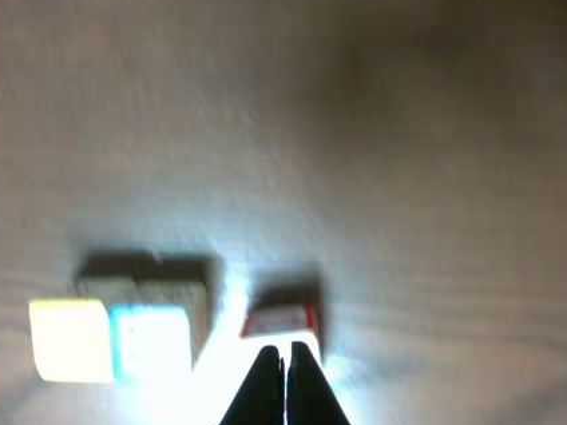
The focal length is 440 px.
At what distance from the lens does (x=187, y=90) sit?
0.174m

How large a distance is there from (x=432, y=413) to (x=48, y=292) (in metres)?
0.179

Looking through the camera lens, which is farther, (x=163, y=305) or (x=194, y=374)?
(x=194, y=374)

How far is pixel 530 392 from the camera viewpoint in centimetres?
18.6

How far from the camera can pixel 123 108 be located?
0.177 meters

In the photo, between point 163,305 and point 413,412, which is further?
point 413,412

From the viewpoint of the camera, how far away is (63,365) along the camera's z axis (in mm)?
163

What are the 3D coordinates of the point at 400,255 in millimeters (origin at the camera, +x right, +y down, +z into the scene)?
(48, 18, 180)

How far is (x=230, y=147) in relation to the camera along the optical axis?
17.7 cm

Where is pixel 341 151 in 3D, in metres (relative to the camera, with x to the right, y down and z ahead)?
(0.023, -0.024, 0.175)

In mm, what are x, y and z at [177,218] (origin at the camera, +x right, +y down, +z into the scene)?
(-45, 3, 182)

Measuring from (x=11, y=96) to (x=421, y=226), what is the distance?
0.583 feet

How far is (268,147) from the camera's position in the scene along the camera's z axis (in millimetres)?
176

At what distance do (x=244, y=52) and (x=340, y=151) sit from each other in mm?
54

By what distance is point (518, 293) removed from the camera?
17.9 centimetres

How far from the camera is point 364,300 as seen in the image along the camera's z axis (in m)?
0.183

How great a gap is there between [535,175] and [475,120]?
0.107 feet

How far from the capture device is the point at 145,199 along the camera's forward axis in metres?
0.182

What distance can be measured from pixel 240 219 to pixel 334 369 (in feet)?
0.255

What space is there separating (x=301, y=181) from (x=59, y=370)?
120 mm
